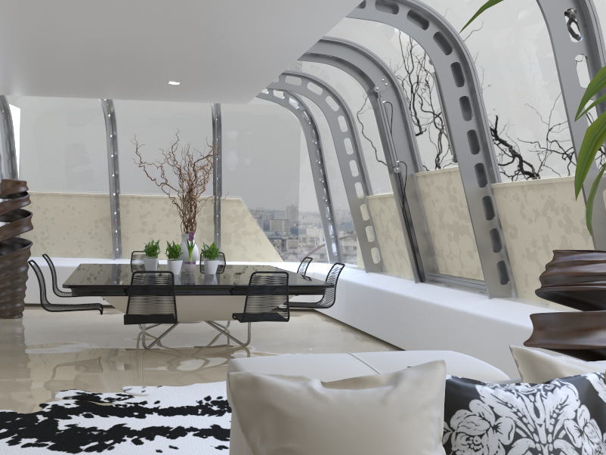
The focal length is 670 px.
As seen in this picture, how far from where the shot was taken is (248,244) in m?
10.6

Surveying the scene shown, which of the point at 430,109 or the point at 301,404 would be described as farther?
the point at 430,109

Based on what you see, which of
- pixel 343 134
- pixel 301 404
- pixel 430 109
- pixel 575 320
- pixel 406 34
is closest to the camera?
pixel 301 404

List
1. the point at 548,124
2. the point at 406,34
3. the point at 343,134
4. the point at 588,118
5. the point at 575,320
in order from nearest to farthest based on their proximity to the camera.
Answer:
1. the point at 575,320
2. the point at 588,118
3. the point at 548,124
4. the point at 406,34
5. the point at 343,134

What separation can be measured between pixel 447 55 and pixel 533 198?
1449 millimetres

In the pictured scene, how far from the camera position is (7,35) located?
19.6ft

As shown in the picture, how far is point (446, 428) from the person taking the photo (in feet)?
5.90

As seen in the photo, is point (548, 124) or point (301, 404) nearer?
point (301, 404)

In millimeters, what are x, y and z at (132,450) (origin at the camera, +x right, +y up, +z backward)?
(-975, -1276, -3871)

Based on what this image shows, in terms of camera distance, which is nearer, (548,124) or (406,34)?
(548,124)

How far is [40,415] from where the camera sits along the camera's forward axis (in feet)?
14.9

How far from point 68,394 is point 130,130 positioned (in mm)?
5813

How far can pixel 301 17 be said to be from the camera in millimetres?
5113

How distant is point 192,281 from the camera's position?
648 cm

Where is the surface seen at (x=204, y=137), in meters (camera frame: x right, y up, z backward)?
(-1.49, 1.35, -10.23)

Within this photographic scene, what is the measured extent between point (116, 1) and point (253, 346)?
12.6 feet

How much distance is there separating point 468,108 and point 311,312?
202 inches

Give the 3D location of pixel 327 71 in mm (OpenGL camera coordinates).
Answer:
(299, 1883, -8115)

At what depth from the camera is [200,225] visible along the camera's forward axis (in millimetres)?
10544

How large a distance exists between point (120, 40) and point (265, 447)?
5.03 meters

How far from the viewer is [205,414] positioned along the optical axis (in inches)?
182

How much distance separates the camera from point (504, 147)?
219 inches

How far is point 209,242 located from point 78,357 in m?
4.27
